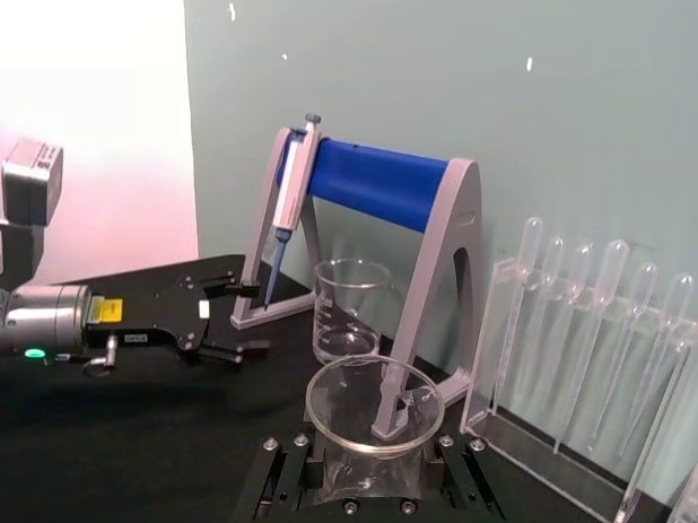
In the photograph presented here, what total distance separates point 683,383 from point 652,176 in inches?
6.77

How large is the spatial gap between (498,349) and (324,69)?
45.2 centimetres

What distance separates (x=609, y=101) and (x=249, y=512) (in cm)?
40.0

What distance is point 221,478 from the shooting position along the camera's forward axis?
37.8 cm

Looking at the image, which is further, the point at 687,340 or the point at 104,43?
the point at 104,43

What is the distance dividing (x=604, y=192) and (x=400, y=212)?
0.587 ft

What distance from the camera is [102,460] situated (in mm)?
385

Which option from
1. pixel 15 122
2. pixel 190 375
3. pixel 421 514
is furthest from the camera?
pixel 15 122

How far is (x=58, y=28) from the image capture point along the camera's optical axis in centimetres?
82.8

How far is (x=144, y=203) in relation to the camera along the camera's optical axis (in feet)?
3.353

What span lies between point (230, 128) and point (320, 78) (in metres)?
0.301

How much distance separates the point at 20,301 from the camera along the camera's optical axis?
33.6cm

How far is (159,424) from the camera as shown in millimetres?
433

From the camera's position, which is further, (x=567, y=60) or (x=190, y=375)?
(x=190, y=375)

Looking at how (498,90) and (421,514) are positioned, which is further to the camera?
(498,90)

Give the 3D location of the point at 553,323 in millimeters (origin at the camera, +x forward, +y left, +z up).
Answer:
(432, -200, -61)

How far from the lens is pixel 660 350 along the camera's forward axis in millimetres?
366

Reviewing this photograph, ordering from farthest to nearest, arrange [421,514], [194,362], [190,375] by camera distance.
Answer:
1. [190,375]
2. [194,362]
3. [421,514]

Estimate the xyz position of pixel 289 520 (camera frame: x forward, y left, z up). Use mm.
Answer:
(107, 14, -63)

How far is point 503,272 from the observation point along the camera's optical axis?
0.395 metres

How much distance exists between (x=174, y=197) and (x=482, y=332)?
0.866 metres

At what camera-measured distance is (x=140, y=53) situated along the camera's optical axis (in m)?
0.915

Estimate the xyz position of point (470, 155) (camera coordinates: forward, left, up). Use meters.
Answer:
(0.478, -0.131, 0.114)
